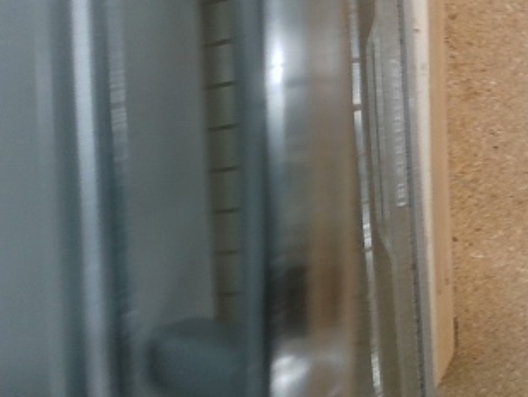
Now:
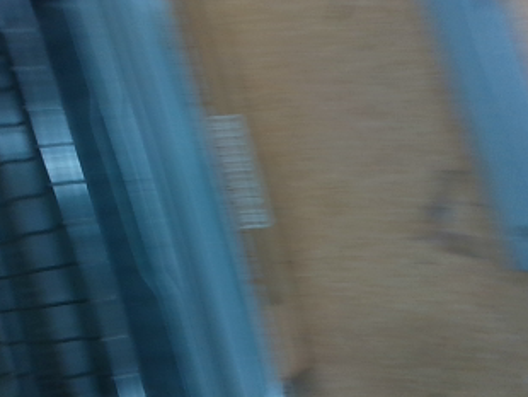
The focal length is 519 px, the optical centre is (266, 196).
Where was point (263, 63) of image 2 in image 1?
[491, 20]
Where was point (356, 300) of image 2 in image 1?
out of view
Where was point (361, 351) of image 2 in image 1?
out of view
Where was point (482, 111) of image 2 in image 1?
out of view
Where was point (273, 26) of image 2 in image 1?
out of view
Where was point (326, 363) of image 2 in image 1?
[500, 355]
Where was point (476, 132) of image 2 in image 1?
out of view
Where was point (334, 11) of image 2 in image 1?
out of view
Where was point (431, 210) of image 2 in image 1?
out of view
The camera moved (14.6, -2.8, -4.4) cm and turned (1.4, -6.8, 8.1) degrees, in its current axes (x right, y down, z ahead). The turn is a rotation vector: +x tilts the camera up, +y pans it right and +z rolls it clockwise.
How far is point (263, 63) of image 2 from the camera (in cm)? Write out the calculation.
In image 1: (491, 20)
Lens distortion: small
Without the rotation = (491, 20) rotated by (-1.4, 6.8, -8.1) degrees = (537, -12)
Shift in x = 537 − 263 = 274 px
Pixels from centre = 537 − 266 = 271 px
Depth = (focal length × move right − pixels from centre × move ahead) ÷ shift = (519 × 14.6 − 271 × (-4.4)) ÷ 274 = (7577.4 − (-1192.4)) ÷ 274 = 8769.8 ÷ 274 = 32.0 cm
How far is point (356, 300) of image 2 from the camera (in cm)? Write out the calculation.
In image 1: out of view, so can't triangulate
Depth by eye ≈ 31.1 cm
